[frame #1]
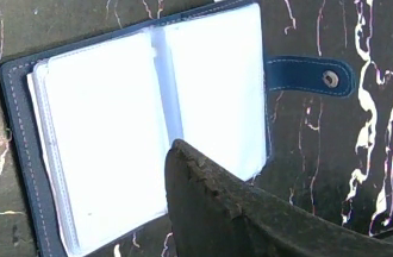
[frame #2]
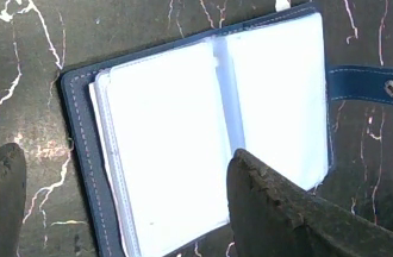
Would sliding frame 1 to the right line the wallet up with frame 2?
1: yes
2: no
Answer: 1
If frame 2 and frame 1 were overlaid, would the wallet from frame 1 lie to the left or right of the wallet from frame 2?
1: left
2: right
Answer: 1
